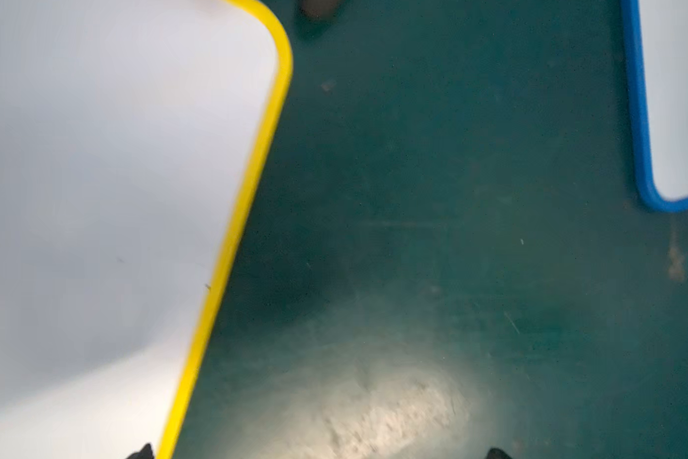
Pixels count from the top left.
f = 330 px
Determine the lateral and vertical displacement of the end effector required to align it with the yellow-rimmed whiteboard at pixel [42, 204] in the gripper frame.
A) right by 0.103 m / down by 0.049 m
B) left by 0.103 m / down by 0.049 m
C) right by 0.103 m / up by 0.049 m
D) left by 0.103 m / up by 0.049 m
D
